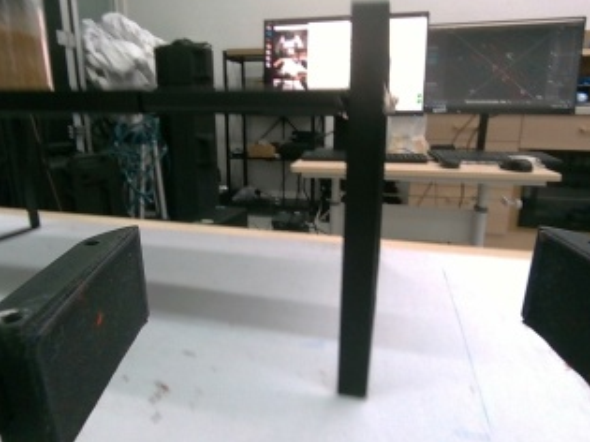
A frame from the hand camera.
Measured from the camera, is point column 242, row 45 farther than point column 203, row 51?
Yes
